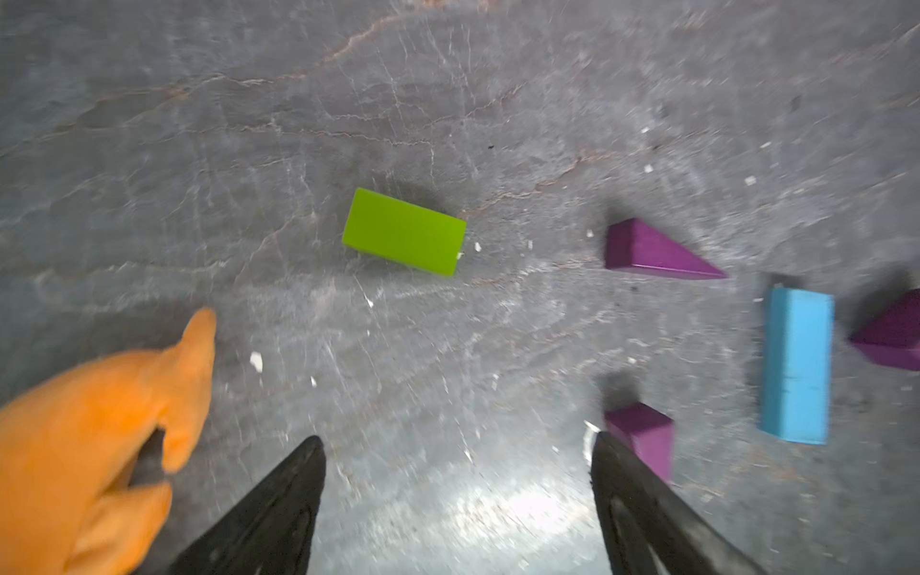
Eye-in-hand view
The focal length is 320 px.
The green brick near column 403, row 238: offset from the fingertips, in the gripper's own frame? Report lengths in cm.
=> left 2.8 cm / up 3.0 cm / forward 9.2 cm
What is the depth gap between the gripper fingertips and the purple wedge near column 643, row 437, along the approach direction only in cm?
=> approx. 5.1 cm
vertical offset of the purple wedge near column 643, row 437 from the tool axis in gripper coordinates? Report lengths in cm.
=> down 5.8 cm
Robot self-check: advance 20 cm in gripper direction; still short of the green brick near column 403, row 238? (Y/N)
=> N
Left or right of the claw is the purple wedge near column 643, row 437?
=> right
